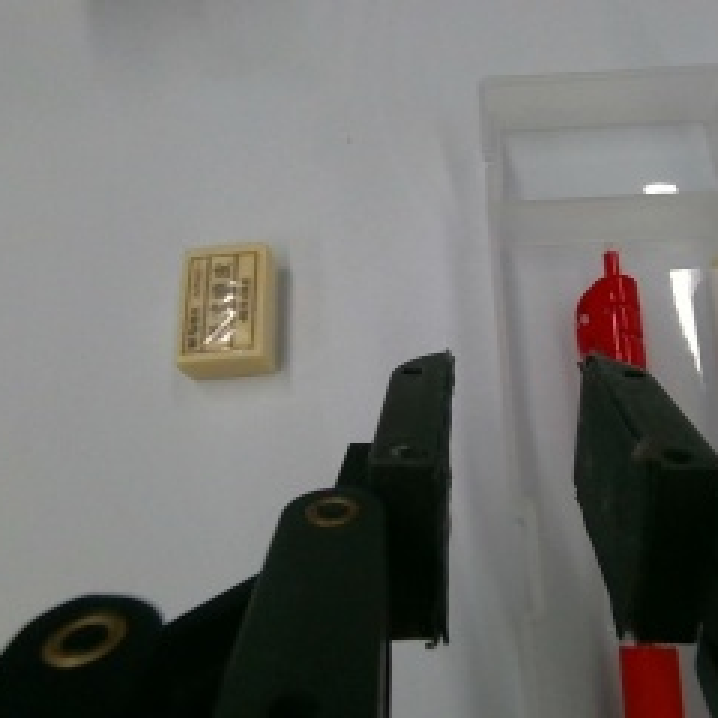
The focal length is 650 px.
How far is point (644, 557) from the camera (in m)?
0.073
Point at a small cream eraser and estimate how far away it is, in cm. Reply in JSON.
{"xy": [228, 315], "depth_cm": 16.2}
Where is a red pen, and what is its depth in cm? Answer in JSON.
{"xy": [608, 312], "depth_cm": 16.0}
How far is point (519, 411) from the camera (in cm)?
16.3
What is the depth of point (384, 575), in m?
0.060
